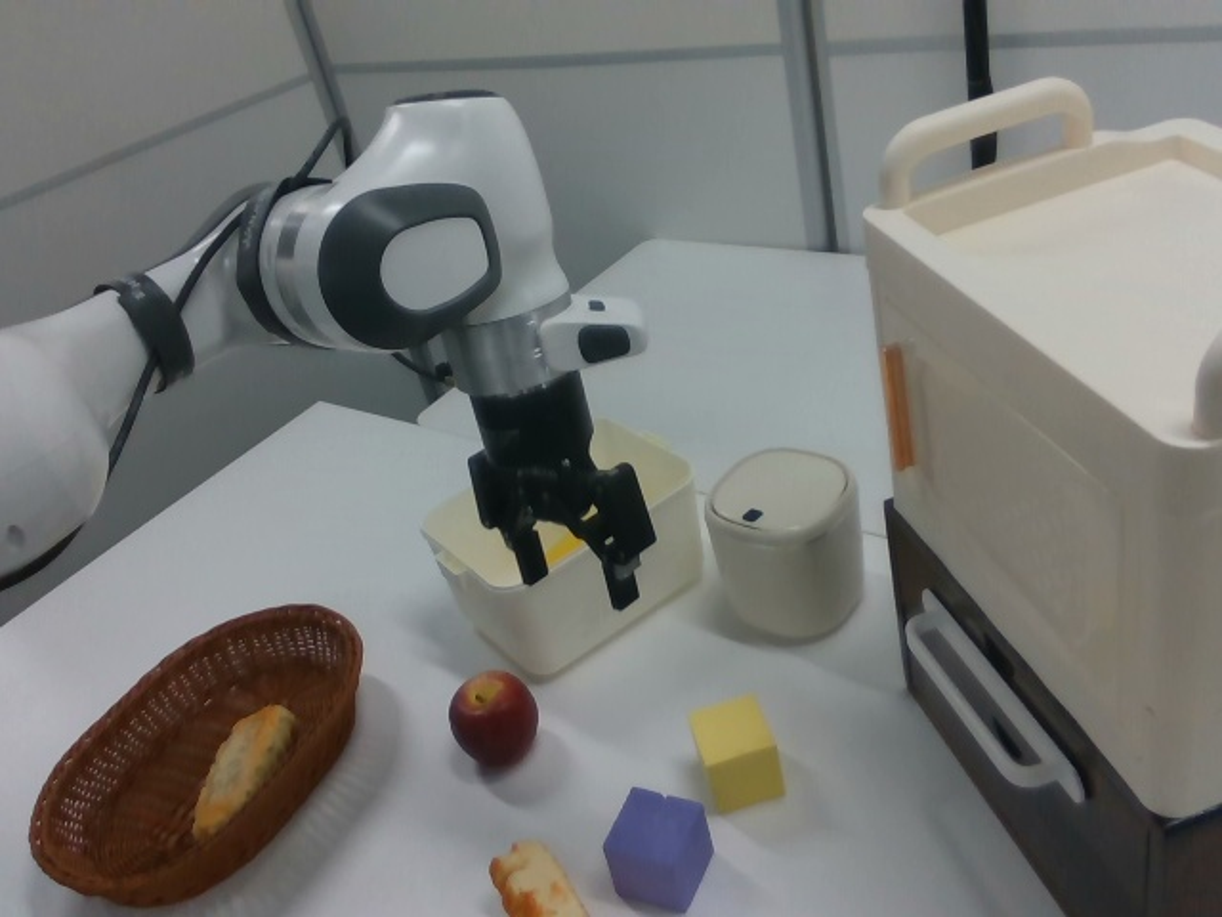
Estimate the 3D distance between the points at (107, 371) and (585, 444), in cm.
28.8
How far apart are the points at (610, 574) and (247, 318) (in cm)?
28.1
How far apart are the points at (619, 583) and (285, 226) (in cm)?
31.2
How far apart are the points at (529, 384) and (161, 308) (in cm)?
22.0
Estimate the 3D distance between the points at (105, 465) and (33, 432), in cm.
5.3
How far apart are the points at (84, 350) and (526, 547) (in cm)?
33.6
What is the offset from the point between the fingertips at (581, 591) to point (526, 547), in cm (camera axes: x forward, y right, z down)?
1.7, -4.0, -3.0
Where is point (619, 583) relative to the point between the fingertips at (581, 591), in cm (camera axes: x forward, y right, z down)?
-4.7, 2.7, -1.1
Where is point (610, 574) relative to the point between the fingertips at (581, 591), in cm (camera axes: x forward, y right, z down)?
-5.2, 2.0, -1.7
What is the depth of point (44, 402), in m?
0.516
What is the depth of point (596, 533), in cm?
76.3
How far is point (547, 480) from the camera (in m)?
0.771
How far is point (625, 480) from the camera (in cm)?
74.2
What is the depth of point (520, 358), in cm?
70.9
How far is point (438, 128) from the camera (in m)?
0.653
